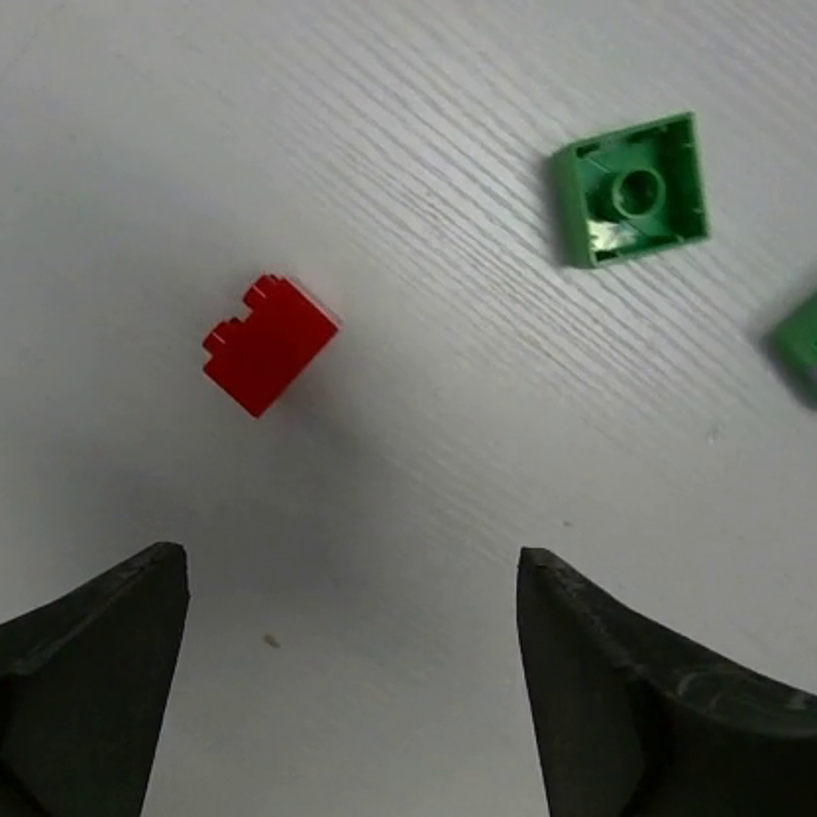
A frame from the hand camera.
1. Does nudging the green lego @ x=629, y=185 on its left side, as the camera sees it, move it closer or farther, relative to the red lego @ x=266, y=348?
farther
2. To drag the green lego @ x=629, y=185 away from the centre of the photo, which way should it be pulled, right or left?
right
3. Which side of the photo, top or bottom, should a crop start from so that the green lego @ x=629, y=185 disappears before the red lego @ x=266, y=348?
top
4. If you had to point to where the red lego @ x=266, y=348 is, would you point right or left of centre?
left
